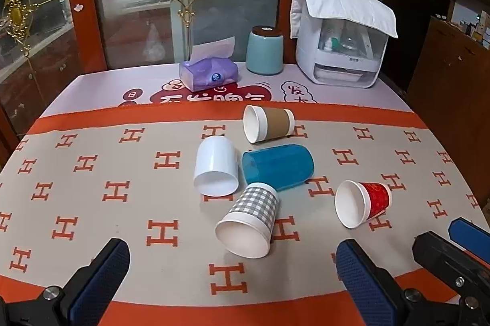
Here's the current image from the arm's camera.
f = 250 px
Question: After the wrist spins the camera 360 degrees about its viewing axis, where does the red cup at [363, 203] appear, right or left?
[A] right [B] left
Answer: A

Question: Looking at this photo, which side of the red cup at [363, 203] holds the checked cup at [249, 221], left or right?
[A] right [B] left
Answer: B

